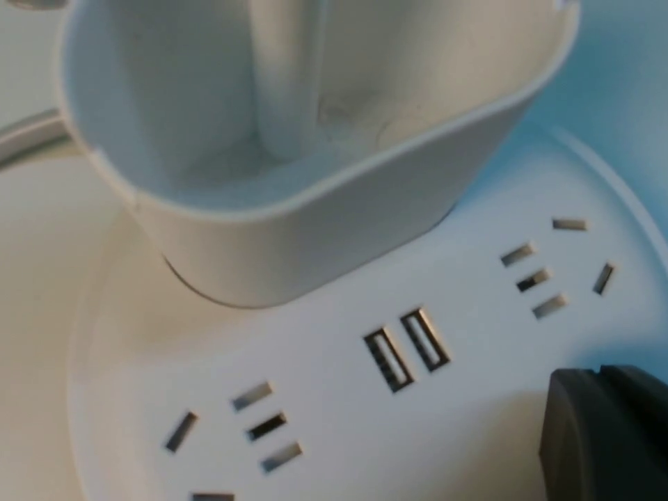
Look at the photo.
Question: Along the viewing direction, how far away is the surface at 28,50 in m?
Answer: About 0.158 metres.

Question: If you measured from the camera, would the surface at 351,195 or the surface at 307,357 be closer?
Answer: The surface at 351,195.

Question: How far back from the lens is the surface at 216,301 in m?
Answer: About 0.120 metres.

